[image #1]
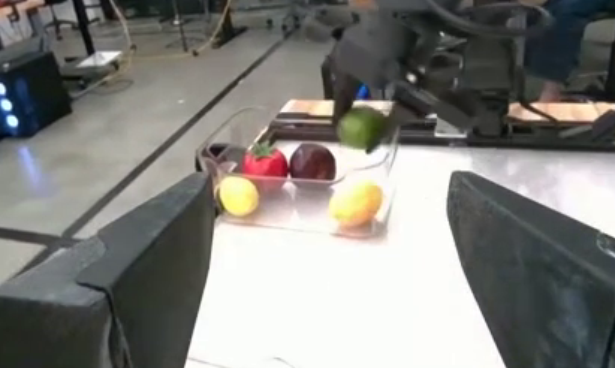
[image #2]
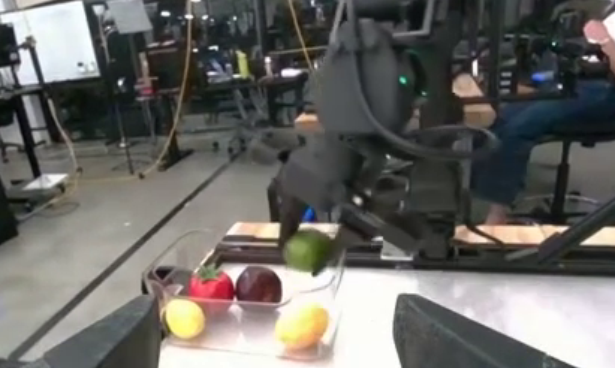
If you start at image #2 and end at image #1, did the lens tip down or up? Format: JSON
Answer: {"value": "down"}
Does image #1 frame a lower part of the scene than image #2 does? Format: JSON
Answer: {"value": "yes"}
